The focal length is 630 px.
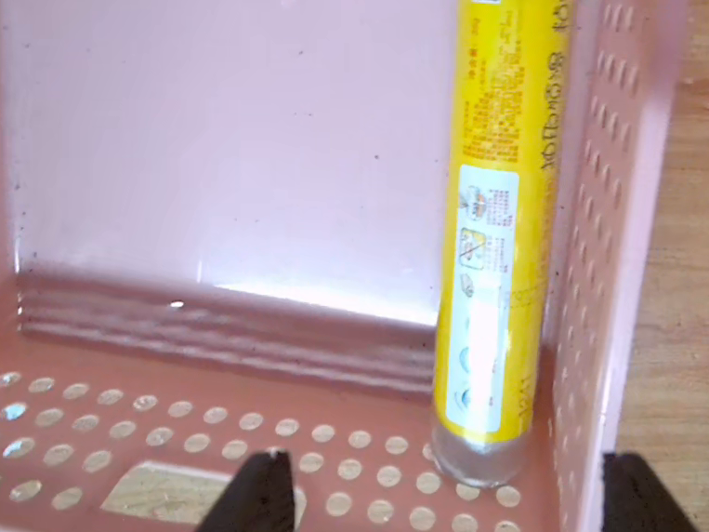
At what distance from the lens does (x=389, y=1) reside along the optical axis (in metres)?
0.226

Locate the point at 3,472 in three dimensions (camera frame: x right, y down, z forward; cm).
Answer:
(-11.8, 6.3, 25.8)

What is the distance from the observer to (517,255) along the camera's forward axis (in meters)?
0.206

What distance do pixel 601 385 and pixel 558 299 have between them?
7.4cm

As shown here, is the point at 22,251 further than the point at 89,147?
Yes

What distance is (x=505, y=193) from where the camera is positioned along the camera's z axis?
0.199m

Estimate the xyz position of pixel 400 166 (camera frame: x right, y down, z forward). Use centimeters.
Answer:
(1.9, -3.8, 24.7)

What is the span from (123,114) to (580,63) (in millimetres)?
184

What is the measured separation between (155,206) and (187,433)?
0.280 feet

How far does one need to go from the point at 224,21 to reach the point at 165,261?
99 mm

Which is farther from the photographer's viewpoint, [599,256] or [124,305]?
[124,305]

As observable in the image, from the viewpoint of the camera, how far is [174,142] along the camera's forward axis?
0.268 metres

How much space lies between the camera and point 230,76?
25.2 cm

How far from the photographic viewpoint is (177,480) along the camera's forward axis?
0.255 metres

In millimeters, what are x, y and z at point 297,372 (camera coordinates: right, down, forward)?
(-22, 39, 288)

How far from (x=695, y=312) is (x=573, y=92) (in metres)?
0.098

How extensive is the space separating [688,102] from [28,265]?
284 mm

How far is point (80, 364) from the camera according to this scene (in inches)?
11.85

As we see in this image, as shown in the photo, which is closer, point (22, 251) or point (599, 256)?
point (599, 256)

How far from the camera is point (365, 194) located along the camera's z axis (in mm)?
255

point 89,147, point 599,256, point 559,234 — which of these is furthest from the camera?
point 89,147

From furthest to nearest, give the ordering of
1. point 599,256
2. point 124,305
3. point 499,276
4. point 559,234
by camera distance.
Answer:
point 124,305 > point 559,234 > point 499,276 > point 599,256

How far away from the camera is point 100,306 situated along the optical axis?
11.94 inches
